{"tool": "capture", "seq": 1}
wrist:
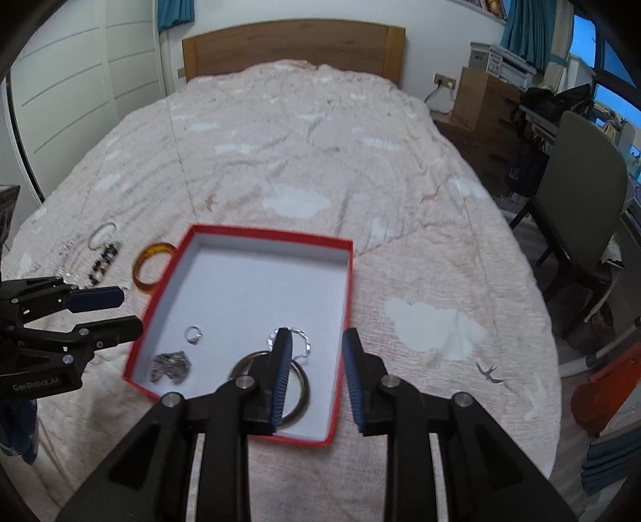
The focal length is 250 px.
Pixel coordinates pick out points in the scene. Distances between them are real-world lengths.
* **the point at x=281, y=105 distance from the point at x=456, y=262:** 81 cm.
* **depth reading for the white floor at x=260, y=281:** 28 cm.
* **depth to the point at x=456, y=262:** 29 cm.
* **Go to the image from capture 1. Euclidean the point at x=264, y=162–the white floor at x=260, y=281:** 29 cm.
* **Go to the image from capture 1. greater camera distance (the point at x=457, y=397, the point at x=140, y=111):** The point at x=140, y=111.
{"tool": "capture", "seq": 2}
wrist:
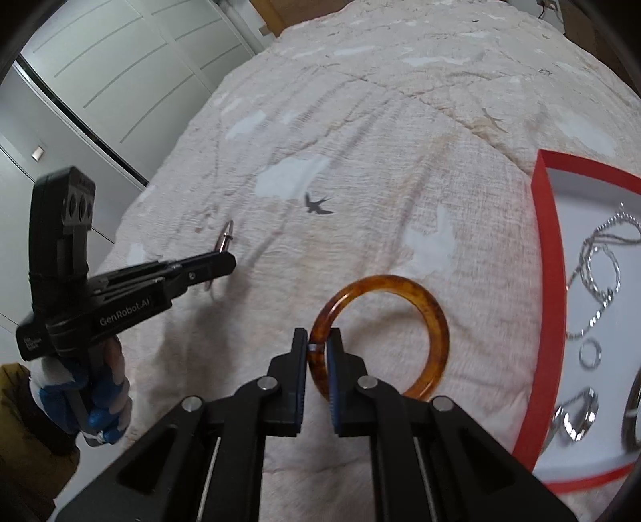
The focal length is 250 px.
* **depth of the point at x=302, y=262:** 19 cm.
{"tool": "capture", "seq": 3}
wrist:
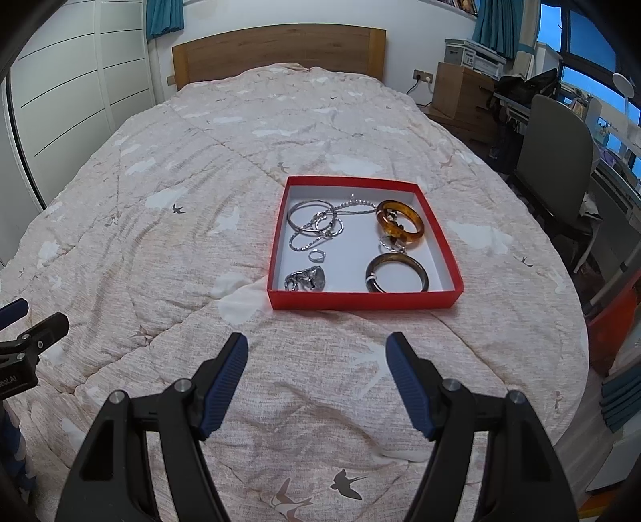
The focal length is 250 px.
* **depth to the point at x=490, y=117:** 114 cm.
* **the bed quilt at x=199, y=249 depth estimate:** 30 cm.
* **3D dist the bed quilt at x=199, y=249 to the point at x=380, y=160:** 39 cm.
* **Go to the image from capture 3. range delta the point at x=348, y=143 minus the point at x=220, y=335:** 30 cm.
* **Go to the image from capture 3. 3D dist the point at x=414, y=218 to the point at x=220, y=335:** 29 cm.
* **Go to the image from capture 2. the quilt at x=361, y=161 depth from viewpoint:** 21 cm.
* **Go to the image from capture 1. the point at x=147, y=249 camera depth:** 29 cm.
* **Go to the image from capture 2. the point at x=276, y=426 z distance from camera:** 6 cm.
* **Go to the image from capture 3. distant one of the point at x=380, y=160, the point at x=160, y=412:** The point at x=380, y=160.
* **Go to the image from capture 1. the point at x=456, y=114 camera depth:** 125 cm.
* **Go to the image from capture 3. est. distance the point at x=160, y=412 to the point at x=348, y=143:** 59 cm.
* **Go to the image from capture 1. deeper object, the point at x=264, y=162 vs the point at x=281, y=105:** The point at x=281, y=105.
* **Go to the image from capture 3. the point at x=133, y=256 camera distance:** 29 cm.
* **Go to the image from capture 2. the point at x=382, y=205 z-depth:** 18 cm.
